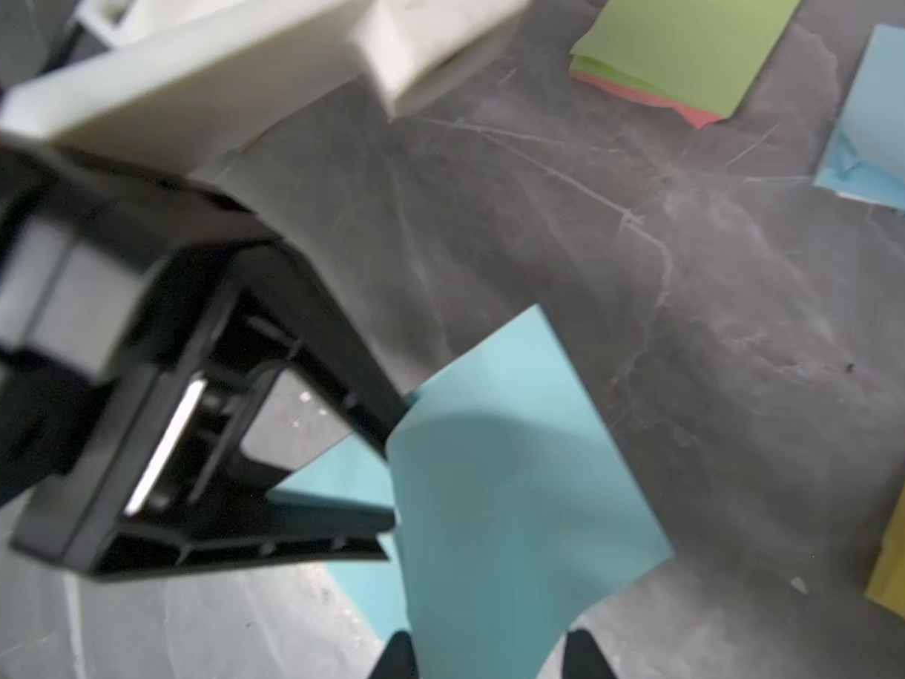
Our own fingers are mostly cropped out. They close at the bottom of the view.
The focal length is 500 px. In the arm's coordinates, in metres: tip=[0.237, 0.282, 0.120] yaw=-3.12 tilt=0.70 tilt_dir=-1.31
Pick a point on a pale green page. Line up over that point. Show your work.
Pale green page: pixel (697, 12)
Where the gripper would land: (531, 571)
Offset right in the image ≈ 0.078 m
Offset up in the image ≈ 0.220 m
Image right, in the arm's axes = (cos(yaw), sin(yaw)) = (cos(-3.12), sin(-3.12)) = (-1.000, -0.022)
Image up, in the arm's axes = (-sin(yaw), cos(yaw)) = (0.022, -1.000)
Move = offset right * image right + offset up * image up = 0.078 * (-1.000, -0.022) + 0.220 * (0.022, -1.000) = (-0.073, -0.222) m
Goal = tip + move = (0.237, 0.282) + (-0.073, -0.222) = (0.164, 0.060) m
Length of the move = sqrt((-0.073)^2 + (-0.222)^2) = 0.234 m
Lined up before the move (within 0.02 m)? 0.234 >= 0.02, so no
